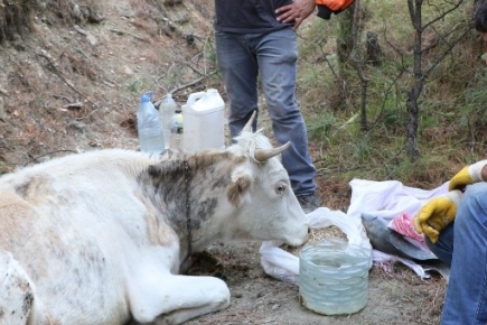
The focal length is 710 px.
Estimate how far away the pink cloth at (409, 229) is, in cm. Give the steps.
Opposite edges: (389, 223), (425, 246)
Actual size ≈ 29.1 cm
Size in the image = √((425 - 389)² + (246 - 223)²) = 43 px
Depth = focal length · actual size / size in the image = 710 · 29.1 / 43 = 480.5 cm
